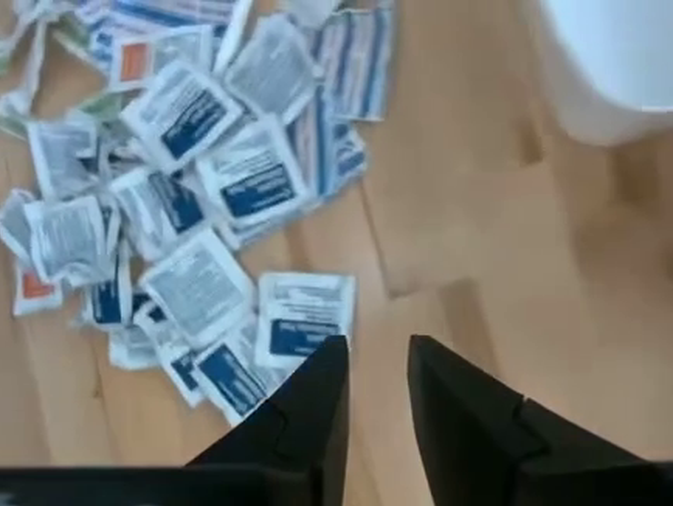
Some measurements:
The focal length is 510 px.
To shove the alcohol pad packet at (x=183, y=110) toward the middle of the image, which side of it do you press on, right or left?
left

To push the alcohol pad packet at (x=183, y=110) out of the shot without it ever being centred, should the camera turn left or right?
right

